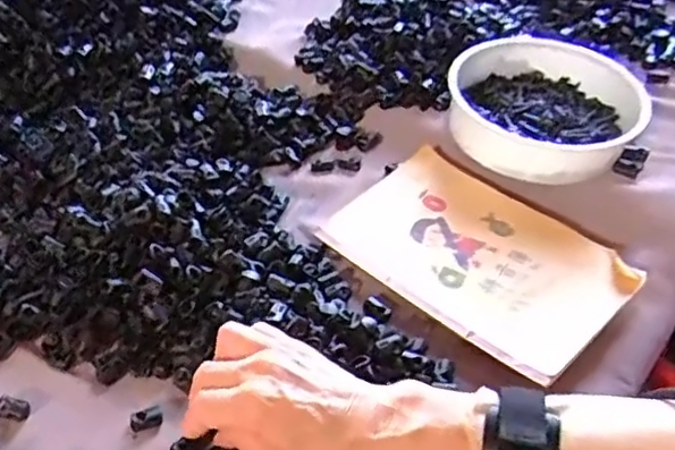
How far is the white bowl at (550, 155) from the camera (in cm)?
59.3
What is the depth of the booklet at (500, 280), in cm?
51.6
